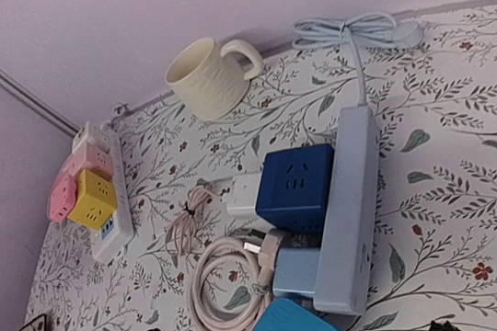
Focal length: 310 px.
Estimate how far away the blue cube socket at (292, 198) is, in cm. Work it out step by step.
Actual span ≈ 6.9 cm
Edges: (288, 230), (299, 148)
Apparent span = √((299 - 288)² + (230 - 148)²) = 83 px
Depth = focal length · actual span / apparent span = 310 · 6.9 / 83 = 25.8 cm
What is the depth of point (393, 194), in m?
0.264
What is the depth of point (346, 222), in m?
0.217
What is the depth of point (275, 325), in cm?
21.1
